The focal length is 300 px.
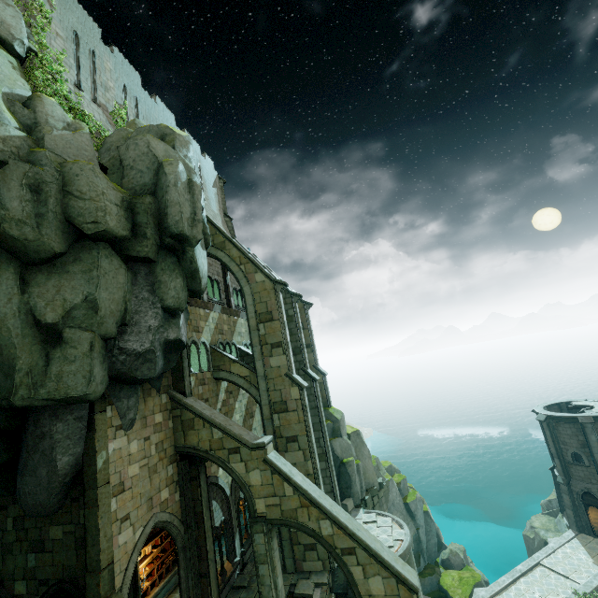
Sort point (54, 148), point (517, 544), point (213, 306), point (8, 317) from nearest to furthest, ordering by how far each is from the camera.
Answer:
point (8, 317) < point (54, 148) < point (213, 306) < point (517, 544)

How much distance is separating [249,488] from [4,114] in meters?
16.4

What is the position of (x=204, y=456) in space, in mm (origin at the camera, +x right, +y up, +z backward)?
(-4332, -7191, -13656)

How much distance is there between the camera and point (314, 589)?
14.5 metres

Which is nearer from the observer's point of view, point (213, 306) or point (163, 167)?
point (163, 167)

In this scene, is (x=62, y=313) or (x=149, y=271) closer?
(x=62, y=313)

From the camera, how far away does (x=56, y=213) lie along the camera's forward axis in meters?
9.79

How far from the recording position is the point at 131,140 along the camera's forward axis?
13164 mm

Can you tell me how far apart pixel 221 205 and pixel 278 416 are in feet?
71.2

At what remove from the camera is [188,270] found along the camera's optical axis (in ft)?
43.5

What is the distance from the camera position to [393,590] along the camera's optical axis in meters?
11.1

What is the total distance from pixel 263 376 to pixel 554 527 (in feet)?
111

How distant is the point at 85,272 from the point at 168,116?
747 inches

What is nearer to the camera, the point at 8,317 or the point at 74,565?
the point at 8,317

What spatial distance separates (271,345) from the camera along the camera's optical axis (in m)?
18.1

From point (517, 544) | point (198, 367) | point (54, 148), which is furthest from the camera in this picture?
point (517, 544)

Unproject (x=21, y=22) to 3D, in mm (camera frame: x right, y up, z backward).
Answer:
(-11560, 11521, -12477)

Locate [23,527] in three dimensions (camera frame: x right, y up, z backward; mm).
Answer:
(-9786, -8124, -10633)

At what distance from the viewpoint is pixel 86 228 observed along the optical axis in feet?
33.3

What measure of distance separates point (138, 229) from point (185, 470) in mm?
10930

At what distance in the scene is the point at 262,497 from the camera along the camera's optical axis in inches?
501

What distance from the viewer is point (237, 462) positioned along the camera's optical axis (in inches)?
520

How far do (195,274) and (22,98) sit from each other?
8907 mm
